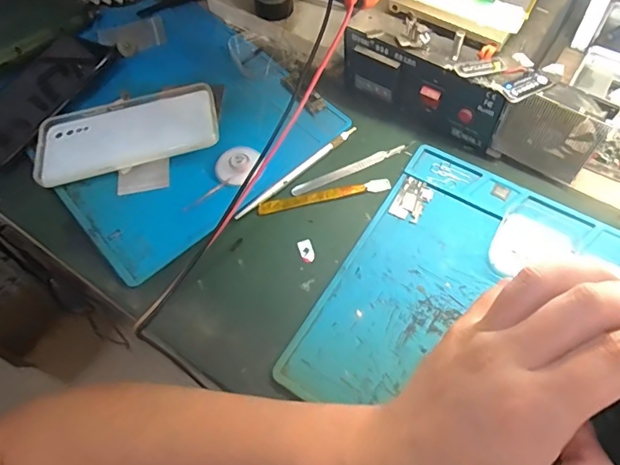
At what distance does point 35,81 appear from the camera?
535 millimetres

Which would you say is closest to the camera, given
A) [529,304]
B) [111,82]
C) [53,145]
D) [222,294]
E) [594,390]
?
[594,390]

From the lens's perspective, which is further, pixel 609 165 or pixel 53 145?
pixel 53 145

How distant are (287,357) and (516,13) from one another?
1.124ft

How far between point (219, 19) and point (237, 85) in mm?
107

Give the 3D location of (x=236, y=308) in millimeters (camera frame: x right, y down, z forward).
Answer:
(-56, 57, 384)

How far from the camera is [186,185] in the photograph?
434mm

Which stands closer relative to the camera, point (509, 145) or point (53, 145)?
point (509, 145)

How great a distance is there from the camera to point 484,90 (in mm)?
367

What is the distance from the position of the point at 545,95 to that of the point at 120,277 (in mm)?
372

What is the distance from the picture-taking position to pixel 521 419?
0.184 m

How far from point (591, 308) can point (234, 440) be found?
181mm

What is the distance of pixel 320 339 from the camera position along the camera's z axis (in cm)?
36.1

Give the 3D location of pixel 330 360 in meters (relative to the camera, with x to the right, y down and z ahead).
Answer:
(0.017, 0.091, 0.355)

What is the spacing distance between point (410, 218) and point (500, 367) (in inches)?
8.58

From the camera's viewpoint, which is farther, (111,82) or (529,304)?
(111,82)

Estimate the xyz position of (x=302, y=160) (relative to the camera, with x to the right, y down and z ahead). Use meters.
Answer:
(-0.006, -0.070, 0.435)

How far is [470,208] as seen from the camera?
0.401 metres

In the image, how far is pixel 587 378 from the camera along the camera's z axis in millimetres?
176

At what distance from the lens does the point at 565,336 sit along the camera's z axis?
18.6 centimetres

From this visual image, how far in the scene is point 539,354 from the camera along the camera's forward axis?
0.621 feet

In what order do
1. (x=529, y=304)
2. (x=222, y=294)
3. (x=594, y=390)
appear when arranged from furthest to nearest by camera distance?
(x=222, y=294), (x=529, y=304), (x=594, y=390)

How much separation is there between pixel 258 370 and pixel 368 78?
278 mm
